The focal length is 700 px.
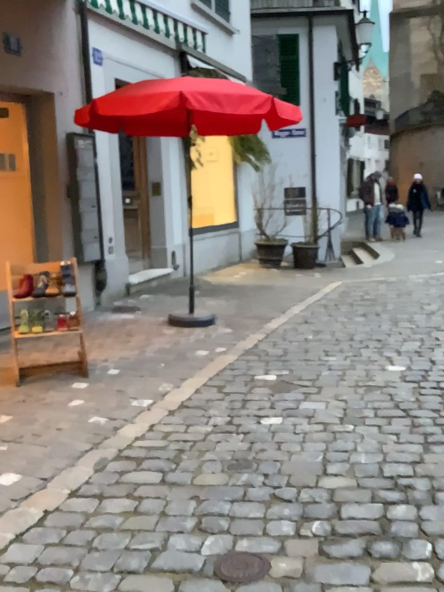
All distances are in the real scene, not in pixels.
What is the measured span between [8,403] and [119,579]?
206cm

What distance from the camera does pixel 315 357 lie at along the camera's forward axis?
493cm

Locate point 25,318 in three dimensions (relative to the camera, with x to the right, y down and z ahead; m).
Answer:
(-1.30, 0.15, 4.71)

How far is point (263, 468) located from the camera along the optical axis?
322 cm

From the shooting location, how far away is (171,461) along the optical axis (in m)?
3.36

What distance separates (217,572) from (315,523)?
0.46 metres

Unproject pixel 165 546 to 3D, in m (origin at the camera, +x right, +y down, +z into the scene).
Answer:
(-0.21, 0.92, 2.61)

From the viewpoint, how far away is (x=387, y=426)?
11.9ft

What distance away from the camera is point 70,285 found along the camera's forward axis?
490 cm

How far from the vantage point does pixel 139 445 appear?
141 inches

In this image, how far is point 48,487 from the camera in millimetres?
3134

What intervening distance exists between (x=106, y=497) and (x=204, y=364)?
6.27 ft

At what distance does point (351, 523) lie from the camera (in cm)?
265

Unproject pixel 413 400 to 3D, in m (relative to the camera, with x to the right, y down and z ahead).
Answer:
(1.10, 0.60, 3.98)

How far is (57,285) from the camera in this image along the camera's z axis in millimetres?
4876
